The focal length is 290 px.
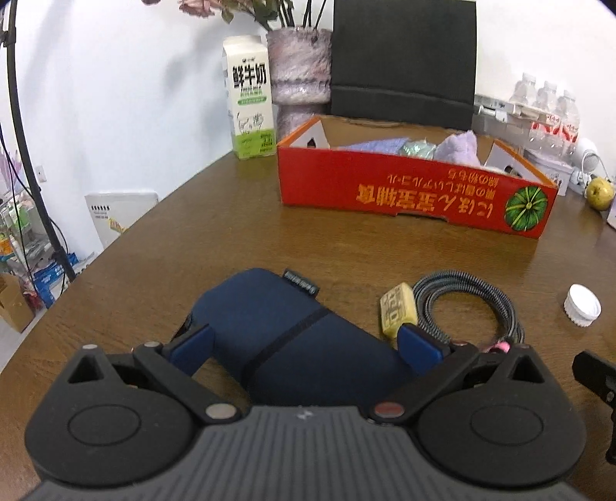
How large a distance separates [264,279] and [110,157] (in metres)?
0.922

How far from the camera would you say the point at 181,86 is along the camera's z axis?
1.940ft

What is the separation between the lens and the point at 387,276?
22.7 cm

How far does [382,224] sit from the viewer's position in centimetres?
29.2

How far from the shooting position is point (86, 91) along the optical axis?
2.034ft

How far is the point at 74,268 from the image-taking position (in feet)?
3.474

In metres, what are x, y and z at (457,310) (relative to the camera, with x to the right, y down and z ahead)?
(0.114, 0.040, 0.192)

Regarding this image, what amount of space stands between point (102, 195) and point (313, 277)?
1011 mm

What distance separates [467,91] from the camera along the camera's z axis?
0.372 metres

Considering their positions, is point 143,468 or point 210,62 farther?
point 210,62

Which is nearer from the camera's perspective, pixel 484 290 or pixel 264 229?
pixel 484 290

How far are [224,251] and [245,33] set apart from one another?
54.9 centimetres

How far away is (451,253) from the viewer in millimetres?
250

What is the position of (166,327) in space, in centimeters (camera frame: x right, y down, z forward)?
(-10.2, 5.1, 18.8)

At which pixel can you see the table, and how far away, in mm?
(239,231), 291 mm

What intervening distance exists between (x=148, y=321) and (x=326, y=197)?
219mm

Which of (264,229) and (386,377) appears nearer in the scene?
(386,377)

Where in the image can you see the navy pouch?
[285, 328]

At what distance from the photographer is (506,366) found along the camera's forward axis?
70 millimetres
